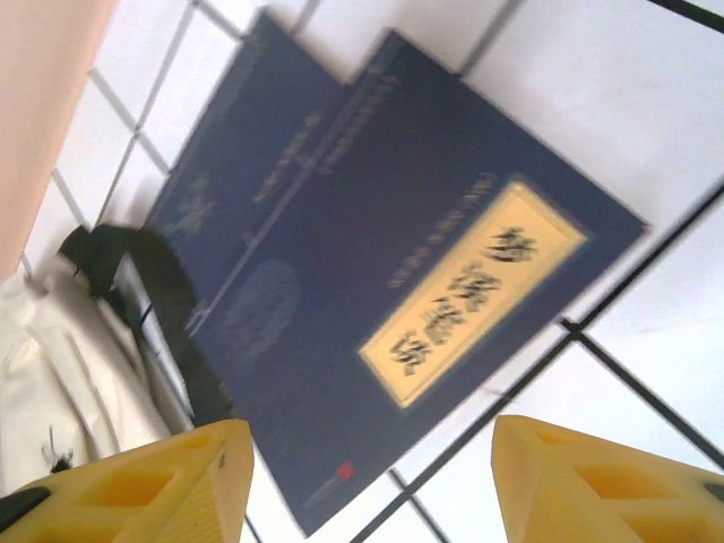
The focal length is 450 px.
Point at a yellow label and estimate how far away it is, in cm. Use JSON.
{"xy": [522, 240], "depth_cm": 15.3}
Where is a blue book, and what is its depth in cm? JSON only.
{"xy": [431, 236], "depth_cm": 17.1}
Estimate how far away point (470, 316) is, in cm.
16.2
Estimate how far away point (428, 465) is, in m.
0.188
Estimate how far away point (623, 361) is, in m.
0.149
